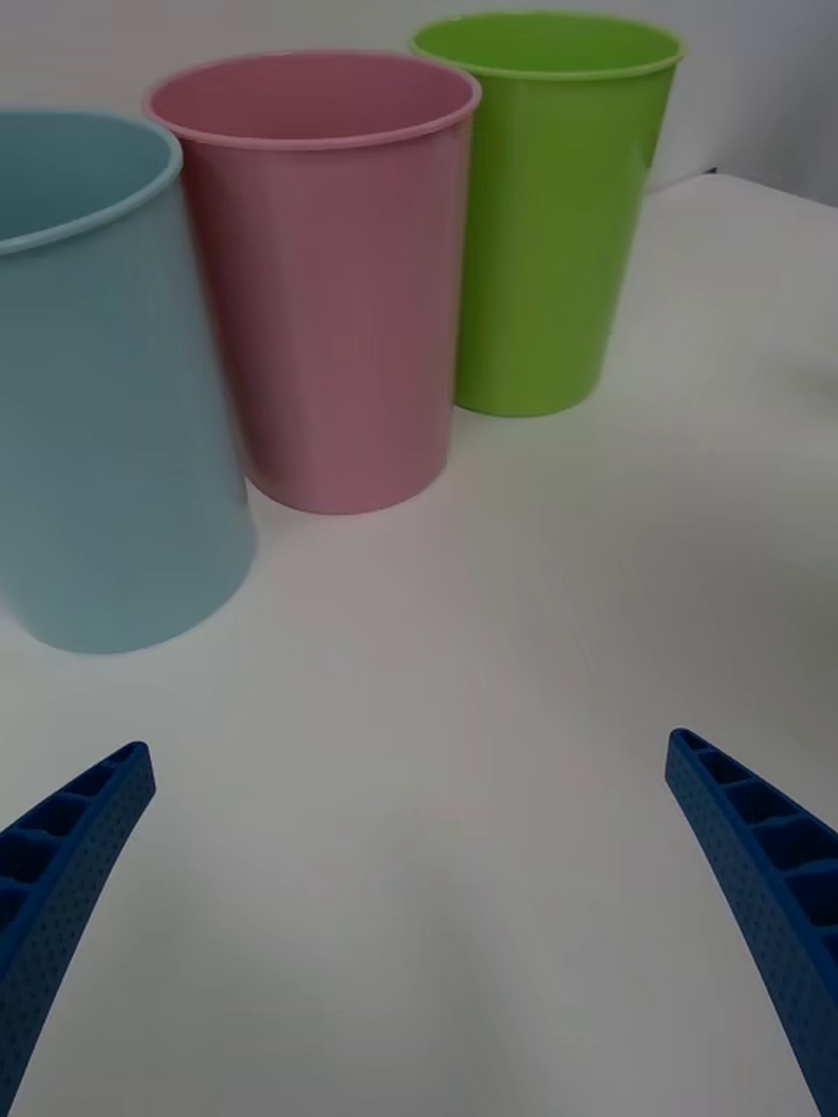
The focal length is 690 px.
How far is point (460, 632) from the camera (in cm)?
39.0
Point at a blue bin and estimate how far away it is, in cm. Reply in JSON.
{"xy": [105, 404], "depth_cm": 27.6}
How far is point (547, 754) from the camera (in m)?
0.34
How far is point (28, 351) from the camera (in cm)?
24.6
